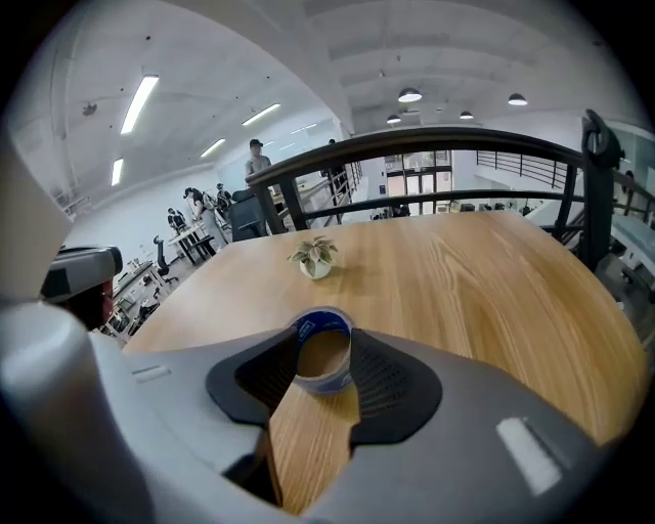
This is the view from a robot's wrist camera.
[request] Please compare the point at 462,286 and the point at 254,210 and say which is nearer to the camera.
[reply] point at 462,286
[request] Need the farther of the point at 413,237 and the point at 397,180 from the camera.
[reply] point at 397,180
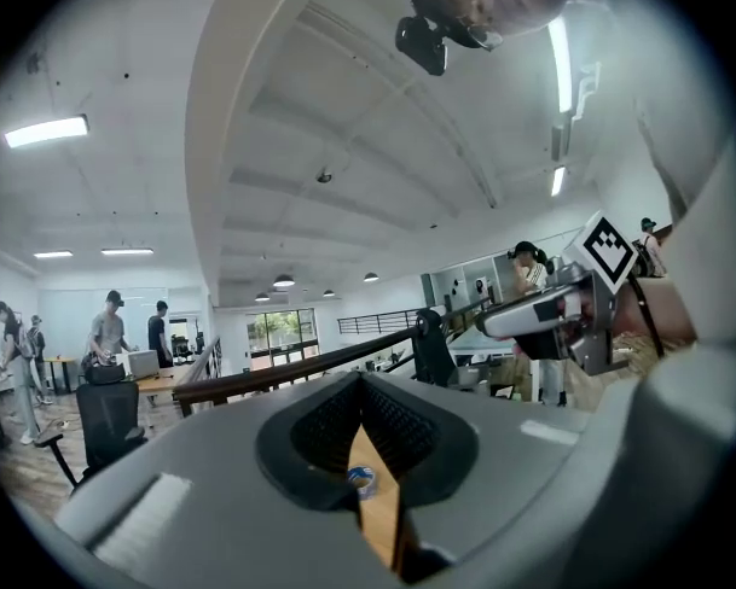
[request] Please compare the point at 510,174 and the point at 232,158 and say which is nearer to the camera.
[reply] point at 232,158
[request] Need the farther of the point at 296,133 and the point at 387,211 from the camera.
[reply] point at 387,211
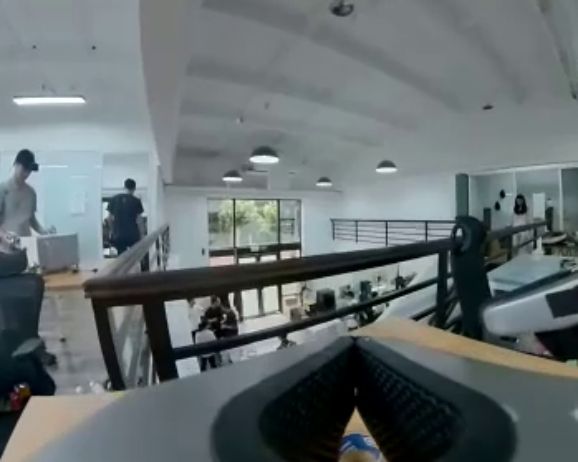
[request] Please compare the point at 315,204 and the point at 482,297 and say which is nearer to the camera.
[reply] point at 482,297
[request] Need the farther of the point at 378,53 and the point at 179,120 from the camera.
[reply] point at 179,120
